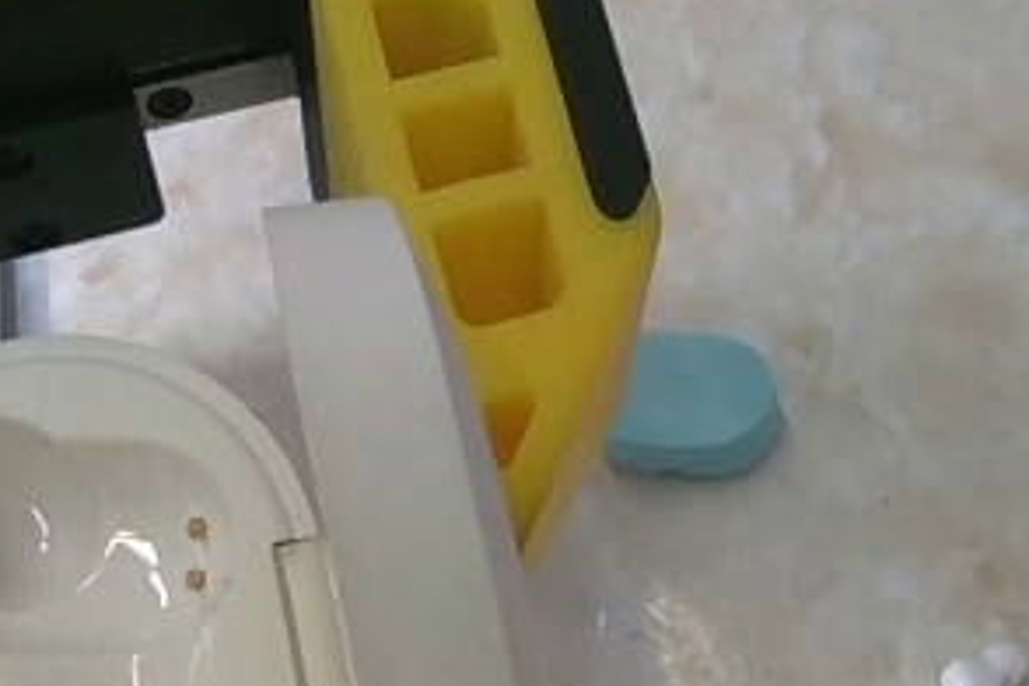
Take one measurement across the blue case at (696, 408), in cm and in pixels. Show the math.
True size ≈ 4.5 cm
Opposite edges: (696, 330), (696, 477)
Apparent size = 477 - 330 = 147 px
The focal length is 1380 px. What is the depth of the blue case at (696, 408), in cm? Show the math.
Depth = focal length × true size / apparent size = 1380 × 4.5 / 147 = 42.2 cm
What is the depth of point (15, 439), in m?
0.102
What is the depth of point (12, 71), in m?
0.154
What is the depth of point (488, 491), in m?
0.072
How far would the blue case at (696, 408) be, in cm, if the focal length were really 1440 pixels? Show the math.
Depth = focal length × true size / apparent size = 1440 × 4.5 / 147 = 44.1 cm
